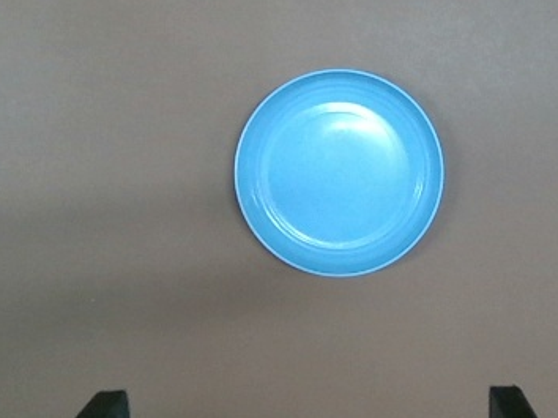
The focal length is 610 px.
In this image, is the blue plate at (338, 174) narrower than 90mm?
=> No.
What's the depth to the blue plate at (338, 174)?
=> Looks like 23.5in.
